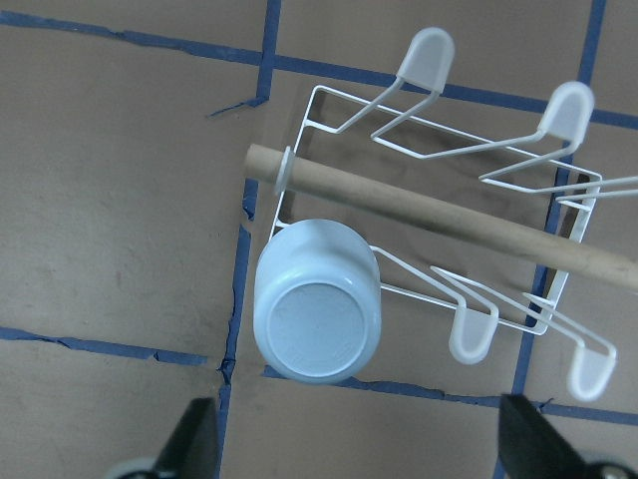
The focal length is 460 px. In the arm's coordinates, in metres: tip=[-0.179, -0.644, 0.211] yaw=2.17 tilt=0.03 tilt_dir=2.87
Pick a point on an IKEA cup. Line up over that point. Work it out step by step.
IKEA cup: at (317, 314)
Spot straight below the gripper: (346, 364)
Gap right in the image ≈ -0.012 m
Gap up in the image ≈ 0.023 m
Image right, in the arm's axes = (cos(yaw), sin(yaw)) = (cos(2.17), sin(2.17)) = (-0.564, 0.826)
Image up, in the arm's axes = (-sin(yaw), cos(yaw)) = (-0.826, -0.564)
Move = gap right * image right + gap up * image up = -0.012 * (-0.564, 0.826) + 0.023 * (-0.826, -0.564) = (-0.012, -0.023) m
New position = tip + move = (-0.179, -0.644) + (-0.012, -0.023) = (-0.191, -0.667) m
Distance to move = sqrt((-0.012)^2 + (-0.023)^2) = 0.026 m
Lined up to begin with (within 0.02 m)? 0.026 >= 0.02, so no
